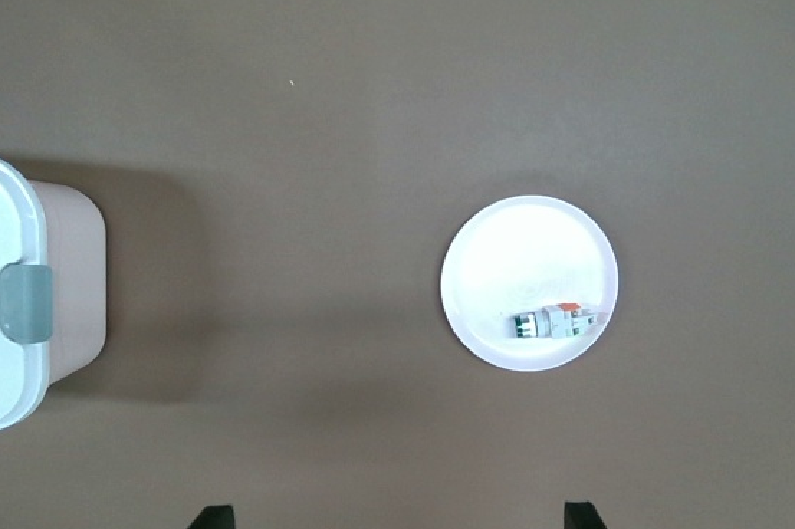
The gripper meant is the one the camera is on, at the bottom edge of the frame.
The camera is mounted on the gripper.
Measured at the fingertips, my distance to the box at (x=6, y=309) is 17 inches.
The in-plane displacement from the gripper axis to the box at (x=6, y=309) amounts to 13 inches to the left and 1 inch up.
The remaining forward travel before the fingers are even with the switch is 16 inches.
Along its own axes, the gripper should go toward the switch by 5 inches to the right and 0 inches up.
